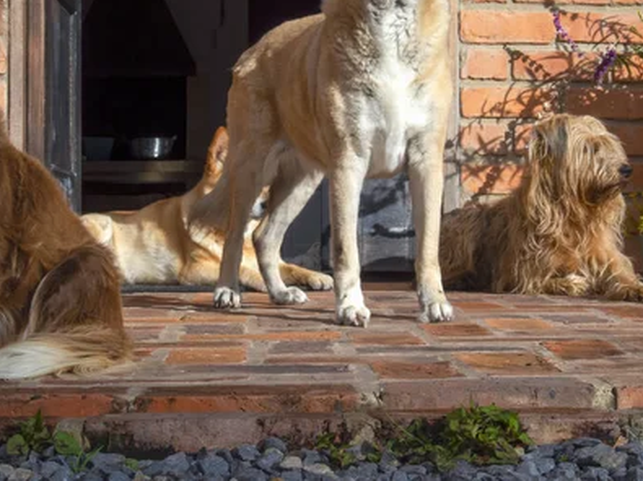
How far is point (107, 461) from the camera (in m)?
2.299
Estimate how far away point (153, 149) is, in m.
9.125
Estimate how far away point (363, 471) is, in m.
2.252
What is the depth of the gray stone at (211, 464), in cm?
225.6
